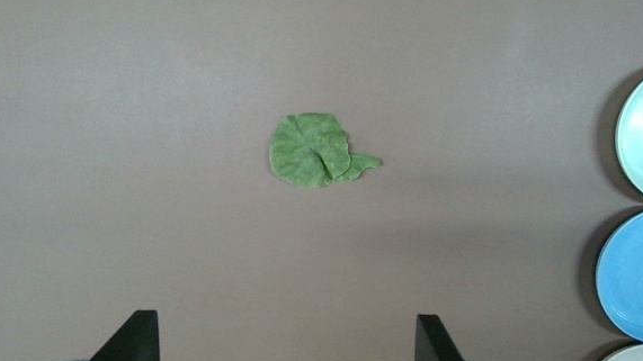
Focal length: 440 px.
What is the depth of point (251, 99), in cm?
59.9
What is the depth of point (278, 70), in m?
0.596
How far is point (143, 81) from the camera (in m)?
0.596
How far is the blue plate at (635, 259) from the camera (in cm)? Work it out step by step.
Real size ≈ 17.5 cm
Edge pixels: (634, 216), (634, 337)
Size in the image = 337 − 216 = 121 px
Distance = focal length × real size ÷ size in the image = 440 × 17.5 ÷ 121 = 63.6 cm
